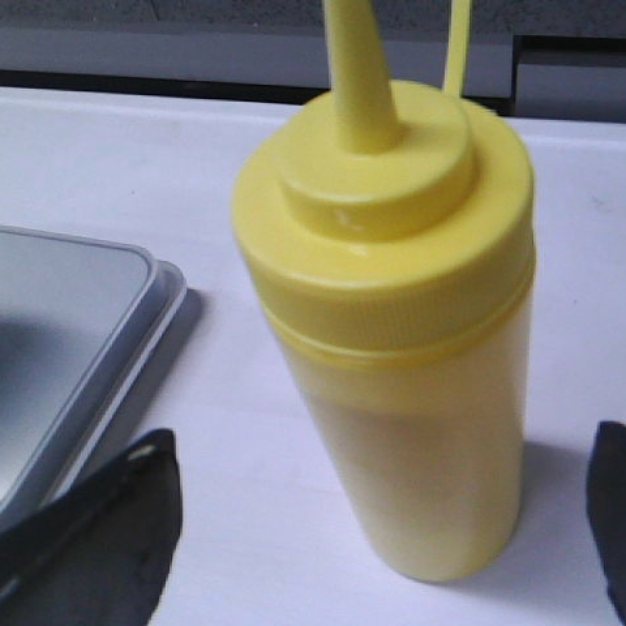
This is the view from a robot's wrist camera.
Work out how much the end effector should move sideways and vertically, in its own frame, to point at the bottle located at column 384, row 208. It's 3 millimeters to the left and 46 millimeters up in the gripper's frame.
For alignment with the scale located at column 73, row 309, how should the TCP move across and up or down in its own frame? To center the scale located at column 73, row 309 on the tool axis, the gripper moves 145 millimeters to the left and 37 millimeters down.
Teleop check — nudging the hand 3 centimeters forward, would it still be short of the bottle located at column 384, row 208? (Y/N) N
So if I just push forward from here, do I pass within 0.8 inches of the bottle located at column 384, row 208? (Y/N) N
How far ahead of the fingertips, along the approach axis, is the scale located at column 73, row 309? Roughly 173 millimeters ahead of the tips.
